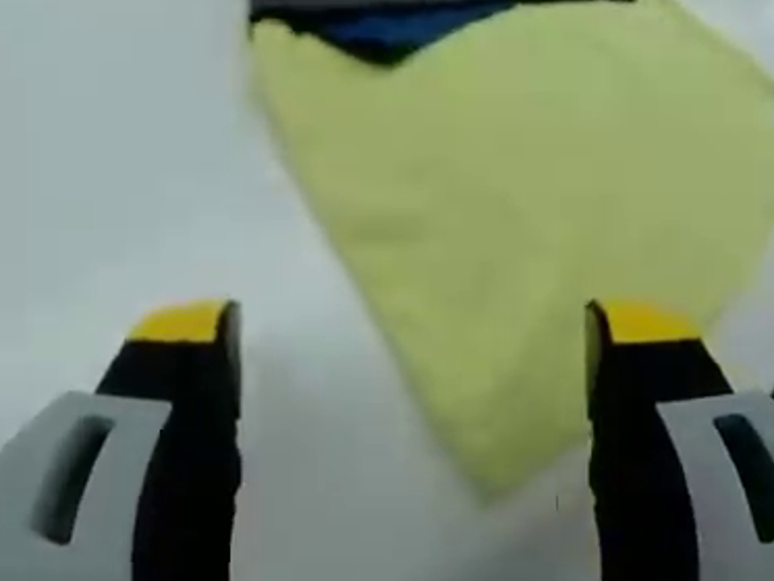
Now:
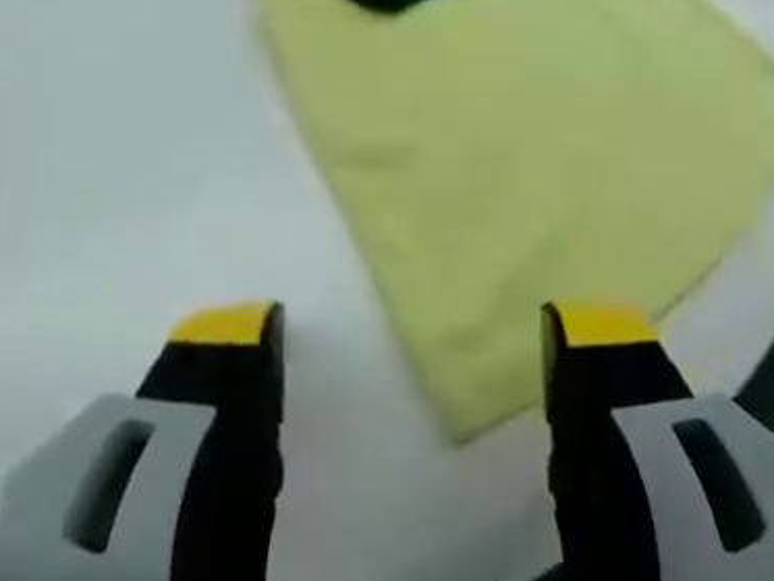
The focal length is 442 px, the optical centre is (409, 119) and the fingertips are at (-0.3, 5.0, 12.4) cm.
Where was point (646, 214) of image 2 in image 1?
[657, 254]
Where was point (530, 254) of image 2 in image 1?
[545, 309]
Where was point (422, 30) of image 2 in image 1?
[421, 78]
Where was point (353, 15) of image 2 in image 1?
[350, 68]
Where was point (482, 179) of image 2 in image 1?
[493, 237]
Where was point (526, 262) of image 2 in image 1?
[542, 318]
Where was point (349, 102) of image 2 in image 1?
[353, 167]
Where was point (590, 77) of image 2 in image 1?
[593, 118]
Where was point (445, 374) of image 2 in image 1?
[470, 435]
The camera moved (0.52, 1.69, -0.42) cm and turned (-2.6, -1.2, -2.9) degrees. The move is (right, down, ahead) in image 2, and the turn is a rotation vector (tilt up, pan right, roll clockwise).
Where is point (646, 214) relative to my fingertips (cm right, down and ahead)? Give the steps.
Same point in image 1: (657, 254)
Lens distortion: too large to triangulate
Depth ≈ 17.0 cm
Right of the camera ≈ 10.3 cm
Down from the camera ≈ 4.2 cm
From the fingertips = (right, down, depth) - fingertips = (10.3, 4.2, 17.0) - (-0.3, 5.0, 12.4) = (10.6, -0.8, 4.6) cm
Between the fingers? no
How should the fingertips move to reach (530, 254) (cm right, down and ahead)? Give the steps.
Same point in image 1: (545, 309)
Lens distortion: too large to triangulate
Depth ≈ 15.2 cm
Right of the camera ≈ 4.4 cm
Down from the camera ≈ 4.9 cm
From the fingertips = (right, down, depth) - fingertips = (4.4, 4.9, 15.2) - (-0.3, 5.0, 12.4) = (4.7, -0.1, 2.8) cm
Between the fingers? no
